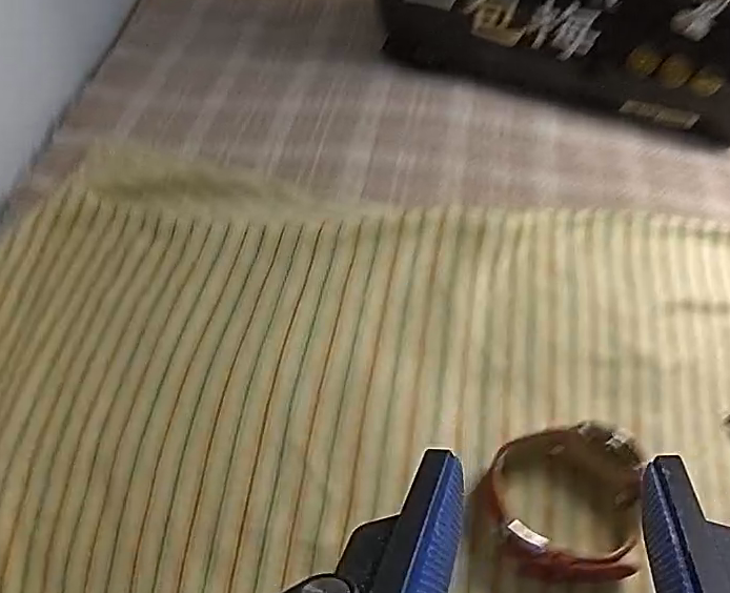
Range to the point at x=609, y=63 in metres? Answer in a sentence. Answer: The distance between the lens and the point at x=609, y=63 is 0.329 m.
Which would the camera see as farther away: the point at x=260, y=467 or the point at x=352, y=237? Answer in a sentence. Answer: For the point at x=260, y=467 versus the point at x=352, y=237, the deeper object is the point at x=352, y=237.
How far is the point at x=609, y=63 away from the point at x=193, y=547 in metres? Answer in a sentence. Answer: The segment joining the point at x=609, y=63 and the point at x=193, y=547 has a length of 0.317 m.
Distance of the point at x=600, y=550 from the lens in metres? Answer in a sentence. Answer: The range from the camera to the point at x=600, y=550 is 0.211 m.
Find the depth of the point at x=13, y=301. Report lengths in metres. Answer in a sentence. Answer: The distance from the camera to the point at x=13, y=301 is 0.273 m.
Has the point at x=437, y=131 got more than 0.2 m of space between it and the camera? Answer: yes
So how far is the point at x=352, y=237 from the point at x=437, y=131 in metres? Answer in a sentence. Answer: The point at x=437, y=131 lies at a distance from the point at x=352, y=237 of about 0.089 m.
